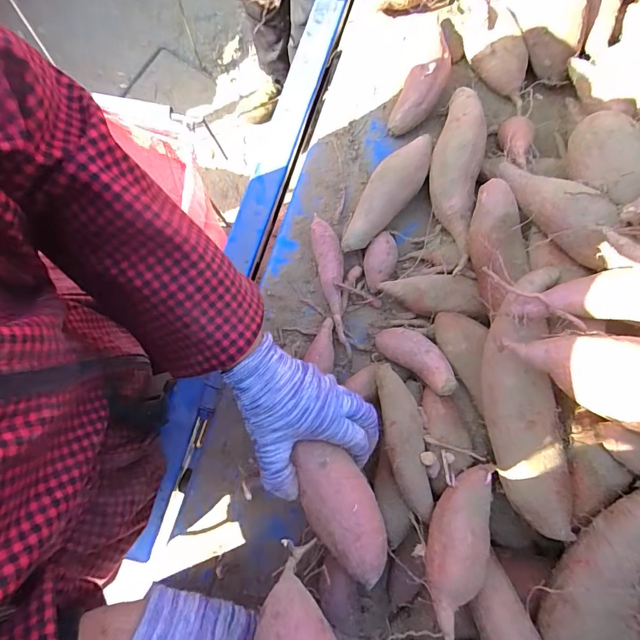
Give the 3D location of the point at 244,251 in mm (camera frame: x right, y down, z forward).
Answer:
(-93, -85, 498)

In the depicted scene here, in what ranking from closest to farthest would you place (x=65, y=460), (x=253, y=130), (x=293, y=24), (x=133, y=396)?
(x=65, y=460)
(x=133, y=396)
(x=293, y=24)
(x=253, y=130)

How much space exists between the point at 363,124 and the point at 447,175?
139mm

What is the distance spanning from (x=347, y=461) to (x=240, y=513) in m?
0.184

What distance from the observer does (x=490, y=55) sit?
48.6 cm

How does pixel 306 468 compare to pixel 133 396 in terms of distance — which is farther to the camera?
pixel 133 396

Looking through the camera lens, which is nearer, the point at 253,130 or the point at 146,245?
the point at 146,245

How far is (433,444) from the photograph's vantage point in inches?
14.79

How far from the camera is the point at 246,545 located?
1.445 feet

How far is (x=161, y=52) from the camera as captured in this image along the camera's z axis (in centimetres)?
153.2

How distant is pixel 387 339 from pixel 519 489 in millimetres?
179

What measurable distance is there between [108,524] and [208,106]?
154.2cm

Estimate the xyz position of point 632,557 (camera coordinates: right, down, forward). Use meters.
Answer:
(0.235, 0.178, 0.304)

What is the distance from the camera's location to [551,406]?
1.093ft

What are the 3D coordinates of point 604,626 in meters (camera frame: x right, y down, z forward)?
(0.209, 0.225, 0.297)

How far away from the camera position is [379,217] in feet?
1.474

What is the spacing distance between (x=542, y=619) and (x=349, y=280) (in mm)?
353

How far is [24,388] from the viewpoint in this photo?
8.18 inches

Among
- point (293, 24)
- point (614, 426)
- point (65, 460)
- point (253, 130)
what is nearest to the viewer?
point (65, 460)

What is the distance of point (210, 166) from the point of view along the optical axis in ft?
4.815

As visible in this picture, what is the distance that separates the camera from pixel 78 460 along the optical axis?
0.272 metres

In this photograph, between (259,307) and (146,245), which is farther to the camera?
(259,307)

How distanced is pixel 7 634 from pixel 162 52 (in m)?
1.812
